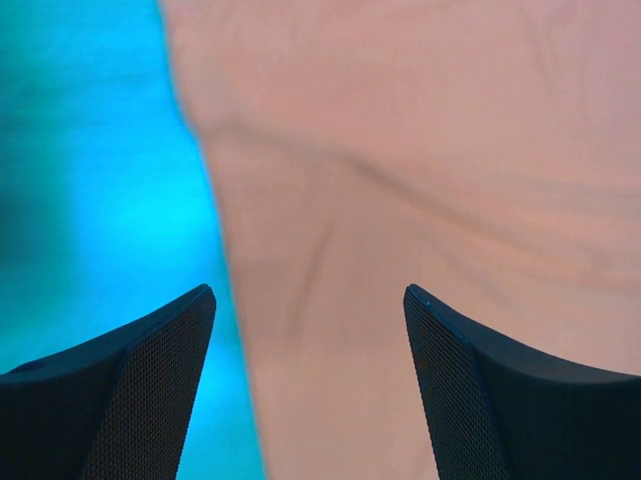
- farther item, the spot at pixel (x=456, y=355) vs the orange cloth @ (x=431, y=180): the orange cloth @ (x=431, y=180)
- farther item, the spot at pixel (x=216, y=247) vs the spot at pixel (x=530, y=268): the spot at pixel (x=530, y=268)
- camera-to-spot at pixel (x=433, y=198) distance: 284 millimeters
- 3D distance between the orange cloth @ (x=431, y=180) and the spot at pixel (x=530, y=268): 108 millimeters
- the spot at pixel (x=283, y=325) camera distance: 275 millimeters
- Euclidean the spot at pixel (x=192, y=283)–the spot at pixel (x=268, y=103): 130 millimeters
- the spot at pixel (x=192, y=283) distance to camera: 262 millimeters
